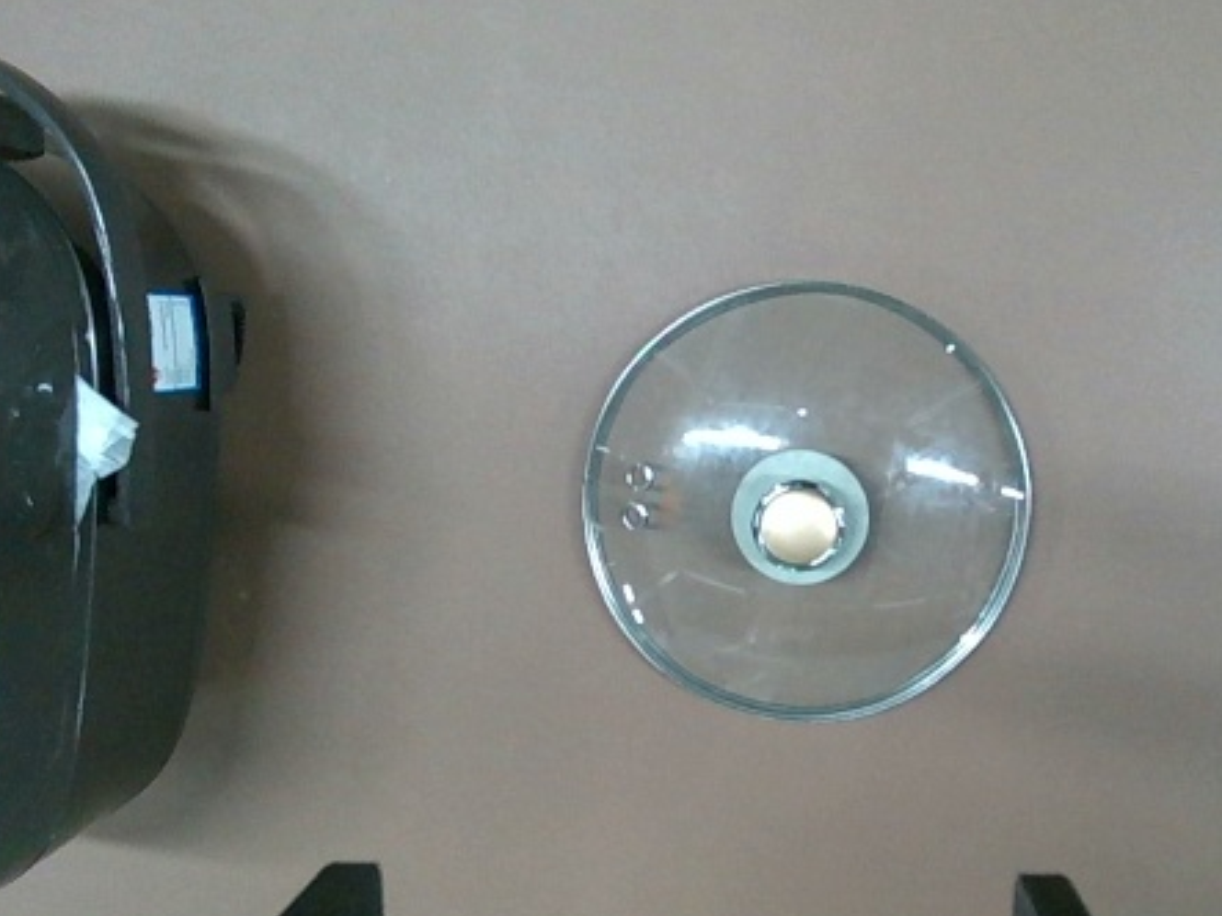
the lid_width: 24cm
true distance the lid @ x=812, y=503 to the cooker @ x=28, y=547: 33cm
